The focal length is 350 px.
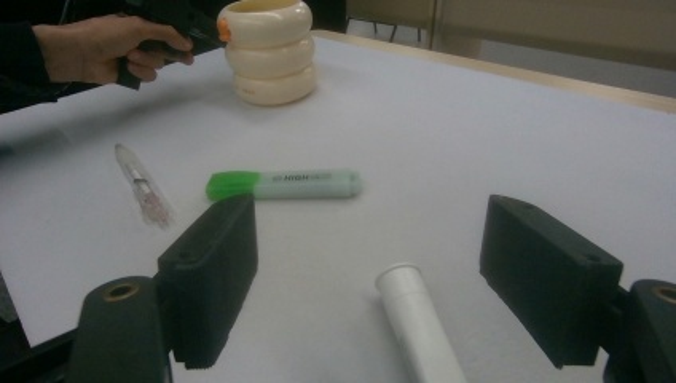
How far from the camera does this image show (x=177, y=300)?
0.07m

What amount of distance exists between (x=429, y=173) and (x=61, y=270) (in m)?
0.28

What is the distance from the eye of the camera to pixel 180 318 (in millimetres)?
67

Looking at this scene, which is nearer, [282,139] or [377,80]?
[282,139]

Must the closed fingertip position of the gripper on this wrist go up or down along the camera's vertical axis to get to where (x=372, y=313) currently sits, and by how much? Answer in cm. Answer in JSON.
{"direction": "down", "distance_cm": 6.2}

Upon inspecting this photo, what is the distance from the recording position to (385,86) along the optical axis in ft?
1.42

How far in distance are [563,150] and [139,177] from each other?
0.38 meters

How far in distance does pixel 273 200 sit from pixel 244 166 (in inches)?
2.27

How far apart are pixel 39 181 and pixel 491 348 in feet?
1.26

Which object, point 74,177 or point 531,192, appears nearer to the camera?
point 531,192

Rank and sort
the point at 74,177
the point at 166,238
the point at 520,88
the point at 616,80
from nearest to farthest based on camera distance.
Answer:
the point at 166,238
the point at 74,177
the point at 520,88
the point at 616,80

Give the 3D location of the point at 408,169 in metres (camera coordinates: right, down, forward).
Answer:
(0.061, -0.018, 0.296)

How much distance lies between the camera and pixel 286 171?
28.1 cm

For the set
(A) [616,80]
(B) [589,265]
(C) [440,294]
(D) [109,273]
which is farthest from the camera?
(A) [616,80]

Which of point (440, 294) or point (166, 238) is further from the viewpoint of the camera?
point (166, 238)

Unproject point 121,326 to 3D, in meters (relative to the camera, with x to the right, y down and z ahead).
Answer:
(-0.033, 0.021, 0.053)

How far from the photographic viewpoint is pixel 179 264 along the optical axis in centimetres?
6.5

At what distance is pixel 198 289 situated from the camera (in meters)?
0.07

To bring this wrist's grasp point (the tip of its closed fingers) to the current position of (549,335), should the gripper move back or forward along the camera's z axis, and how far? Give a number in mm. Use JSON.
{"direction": "back", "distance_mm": 37}

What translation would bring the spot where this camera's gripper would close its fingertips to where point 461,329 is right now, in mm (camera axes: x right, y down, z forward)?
(57, 67, 72)

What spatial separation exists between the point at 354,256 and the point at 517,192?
0.460 feet

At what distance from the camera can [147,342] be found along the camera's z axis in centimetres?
5.0

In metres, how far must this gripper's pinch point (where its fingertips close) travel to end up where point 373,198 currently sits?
0.16

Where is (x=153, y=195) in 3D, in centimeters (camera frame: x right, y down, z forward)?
(-15.2, 0.3, 28.7)

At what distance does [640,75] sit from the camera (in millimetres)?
1754

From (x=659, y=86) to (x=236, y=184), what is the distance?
2.28 meters

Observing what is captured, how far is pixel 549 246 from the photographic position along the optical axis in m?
0.07
